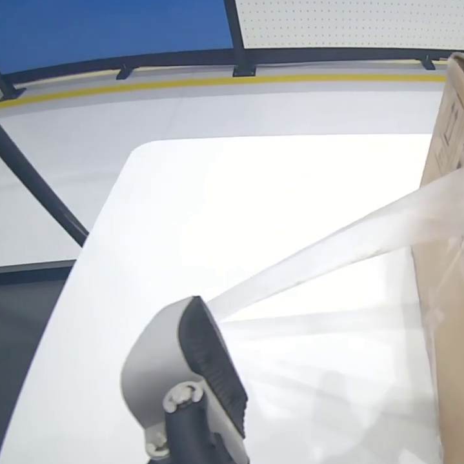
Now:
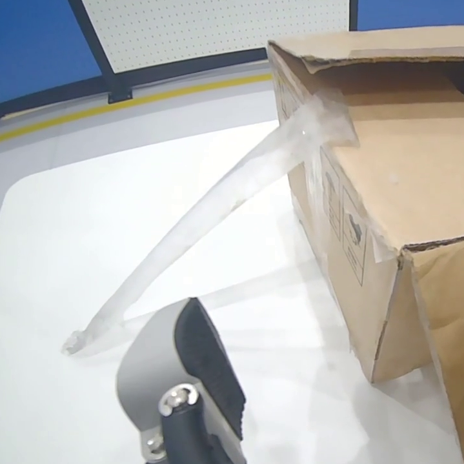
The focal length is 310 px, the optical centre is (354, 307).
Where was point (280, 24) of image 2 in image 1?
[411, 28]
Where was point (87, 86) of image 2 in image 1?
[217, 55]
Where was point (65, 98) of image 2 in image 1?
[196, 63]
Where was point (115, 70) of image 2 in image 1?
[245, 45]
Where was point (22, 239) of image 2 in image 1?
[132, 205]
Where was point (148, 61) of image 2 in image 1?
[277, 43]
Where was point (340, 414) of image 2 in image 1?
out of view
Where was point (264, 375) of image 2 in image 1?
[338, 430]
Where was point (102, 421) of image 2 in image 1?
hidden
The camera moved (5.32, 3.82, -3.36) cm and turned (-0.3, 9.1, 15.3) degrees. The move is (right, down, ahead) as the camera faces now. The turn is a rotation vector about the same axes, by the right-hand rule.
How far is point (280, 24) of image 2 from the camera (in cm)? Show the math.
Match in image 1: (411, 28)
Lens distortion: too large to triangulate
Depth ≈ 178.1 cm
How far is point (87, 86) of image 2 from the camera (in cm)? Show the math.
Match in image 1: (217, 55)
Lens distortion: too large to triangulate
Depth ≈ 165.4 cm
